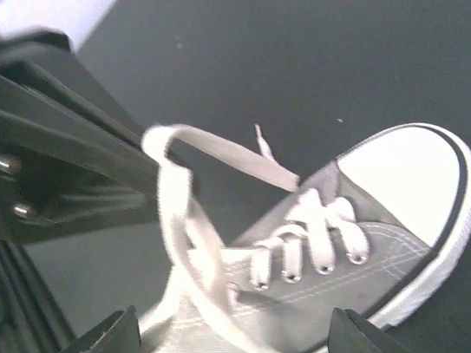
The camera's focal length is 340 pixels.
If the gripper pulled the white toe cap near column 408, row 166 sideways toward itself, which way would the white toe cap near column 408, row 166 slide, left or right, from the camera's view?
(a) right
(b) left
b
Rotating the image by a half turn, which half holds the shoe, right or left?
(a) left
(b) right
a
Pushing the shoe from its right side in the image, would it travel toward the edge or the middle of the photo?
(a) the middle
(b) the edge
a
